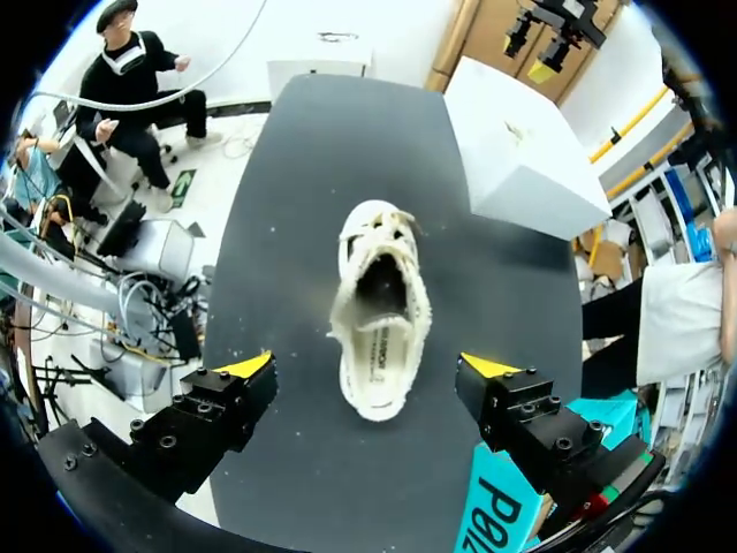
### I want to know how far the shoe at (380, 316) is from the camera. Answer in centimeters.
Maybe 22.5 centimeters.

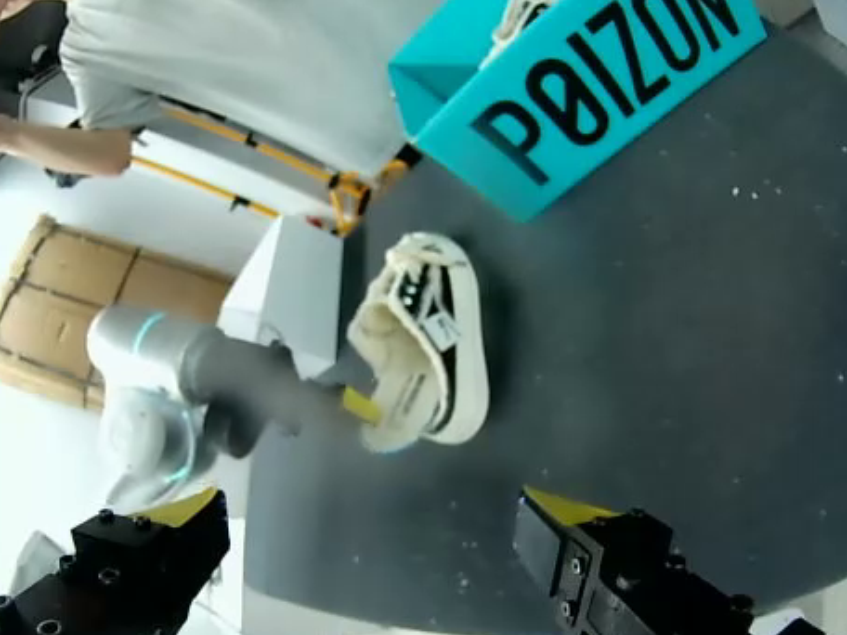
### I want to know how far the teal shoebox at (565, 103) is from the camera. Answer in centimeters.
Maybe 25.4 centimeters.

